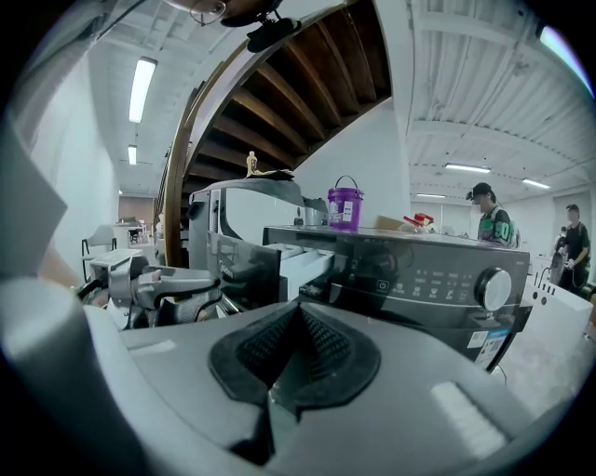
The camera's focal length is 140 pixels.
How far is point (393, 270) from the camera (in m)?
0.192
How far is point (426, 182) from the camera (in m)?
3.636
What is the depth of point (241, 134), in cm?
109.0
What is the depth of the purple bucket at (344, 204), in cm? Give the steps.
True span ≈ 14.9 cm
Edge pixels: (328, 200), (361, 205)
Apparent span = √((361 - 328)² + (205 - 200)²) = 33 px
Depth = focal length · true span / apparent span = 140 · 14.9 / 33 = 63.2 cm
